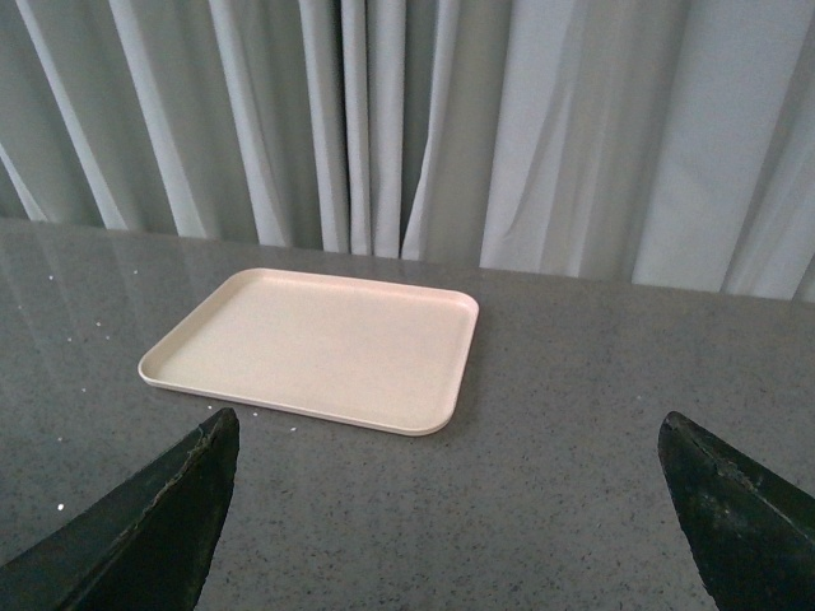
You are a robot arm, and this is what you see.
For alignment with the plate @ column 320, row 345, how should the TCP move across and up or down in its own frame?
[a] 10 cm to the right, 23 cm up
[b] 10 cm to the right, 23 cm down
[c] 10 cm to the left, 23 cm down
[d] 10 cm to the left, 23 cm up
[c] 10 cm to the left, 23 cm down
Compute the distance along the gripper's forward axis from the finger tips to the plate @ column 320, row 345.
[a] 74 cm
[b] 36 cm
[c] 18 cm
[b] 36 cm
